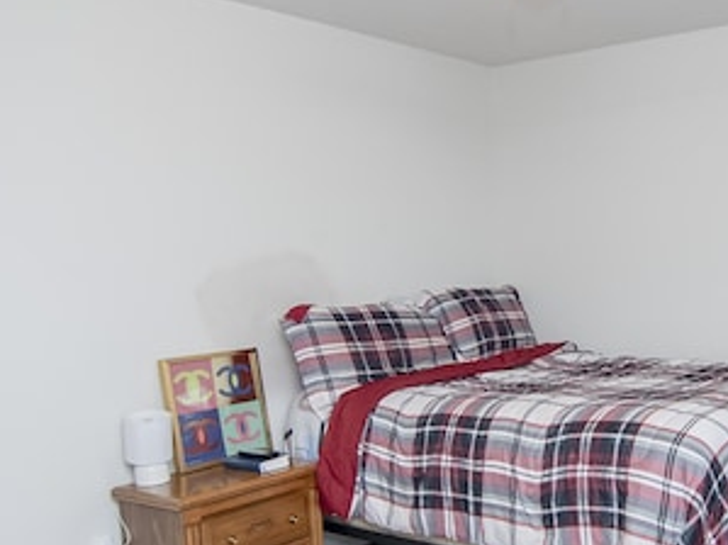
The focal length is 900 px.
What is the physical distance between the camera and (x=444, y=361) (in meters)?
4.12

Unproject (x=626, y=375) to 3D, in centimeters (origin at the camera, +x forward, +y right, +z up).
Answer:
(373, 112, -44)

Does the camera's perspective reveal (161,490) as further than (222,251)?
No

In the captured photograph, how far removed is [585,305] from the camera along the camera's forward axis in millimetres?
4653

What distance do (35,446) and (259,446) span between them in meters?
0.88

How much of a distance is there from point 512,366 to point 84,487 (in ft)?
6.25

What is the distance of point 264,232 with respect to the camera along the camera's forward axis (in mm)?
3914

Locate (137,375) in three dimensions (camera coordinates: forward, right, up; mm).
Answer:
(3445, -821, -390)

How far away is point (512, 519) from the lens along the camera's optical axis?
9.61 ft

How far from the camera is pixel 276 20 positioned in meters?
3.99

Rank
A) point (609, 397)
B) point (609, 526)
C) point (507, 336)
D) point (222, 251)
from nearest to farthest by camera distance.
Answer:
point (609, 526) < point (609, 397) < point (222, 251) < point (507, 336)

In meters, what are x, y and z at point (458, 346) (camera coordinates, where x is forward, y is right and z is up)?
(4.21, 0.45, -0.35)

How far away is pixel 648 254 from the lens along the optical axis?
4.39 metres

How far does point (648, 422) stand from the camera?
2.70 m

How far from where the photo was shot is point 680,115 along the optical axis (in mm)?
4248

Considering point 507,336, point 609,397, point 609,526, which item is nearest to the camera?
point 609,526

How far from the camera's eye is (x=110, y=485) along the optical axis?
3334 mm

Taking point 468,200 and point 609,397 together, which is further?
point 468,200

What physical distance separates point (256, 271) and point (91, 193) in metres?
0.77

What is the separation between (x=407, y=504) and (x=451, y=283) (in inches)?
70.1

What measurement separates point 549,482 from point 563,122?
243 centimetres

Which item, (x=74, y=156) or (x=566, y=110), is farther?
(x=566, y=110)

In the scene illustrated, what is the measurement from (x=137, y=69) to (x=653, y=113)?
2.38 m
